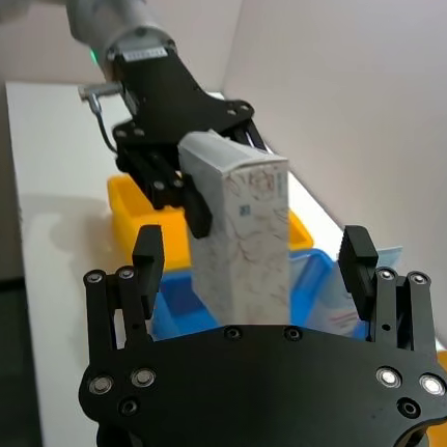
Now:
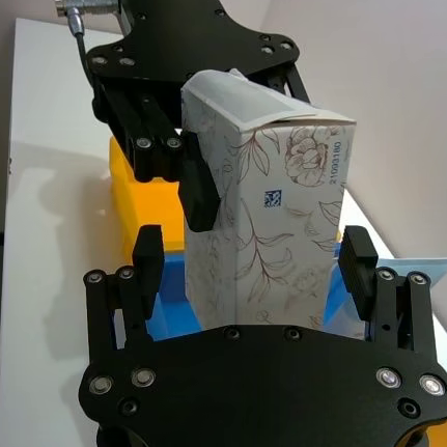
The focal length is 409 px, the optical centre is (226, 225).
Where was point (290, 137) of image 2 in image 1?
[250, 173]
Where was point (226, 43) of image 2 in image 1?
[204, 110]
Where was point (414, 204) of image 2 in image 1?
[376, 210]
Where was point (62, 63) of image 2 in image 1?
[53, 119]
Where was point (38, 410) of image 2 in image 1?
[76, 413]
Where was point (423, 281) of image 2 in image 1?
on the gripper
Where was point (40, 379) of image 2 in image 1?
[74, 388]
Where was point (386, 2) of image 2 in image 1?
[330, 41]
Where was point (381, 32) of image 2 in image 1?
[330, 66]
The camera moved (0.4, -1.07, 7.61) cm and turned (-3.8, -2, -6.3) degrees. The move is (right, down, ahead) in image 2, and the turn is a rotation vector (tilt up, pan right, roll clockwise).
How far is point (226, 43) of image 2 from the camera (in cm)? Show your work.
Match in image 1: (204, 110)
Lens distortion: small
With the camera's turn undone = (204, 110) rotated by (3.8, 2, 6.3) degrees = (232, 79)
Disparity in y = 79 - 43 = 36 px
Pixels from centre = 79 - 225 = -146 px
Depth = (focal length * move down - pixels from centre * move ahead) / disparity = (409 * (-1.07) - (-146) * 7.61) / 36 = (-437.63 - (-1111.06)) / 36 = 673.43 / 36 = 18.7 cm
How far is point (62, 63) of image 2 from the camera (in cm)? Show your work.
Match in image 1: (53, 119)
Lens distortion: small
With the camera's turn undone = (53, 119) rotated by (3.8, 2, 6.3) degrees = (80, 73)
Disparity in x = 80 - 62 = 18 px
Pixels from centre = 80 - 226 = -146 px
Depth = (focal length * move right - pixels from centre * move ahead) / disparity = (409 * 0.4 - (-146) * 7.61) / 18 = (163.6 - (-1111.06)) / 18 = 1274.66 / 18 = 70.8 cm
